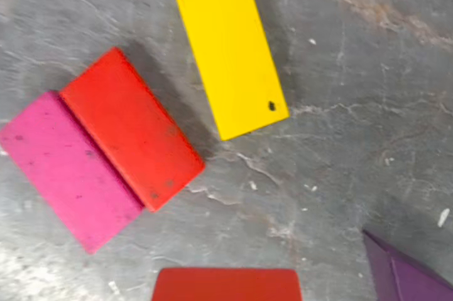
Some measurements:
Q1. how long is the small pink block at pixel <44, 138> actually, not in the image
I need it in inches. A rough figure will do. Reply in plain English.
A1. Taking its longest dimension, the small pink block at pixel <44, 138> measures about 2 in.

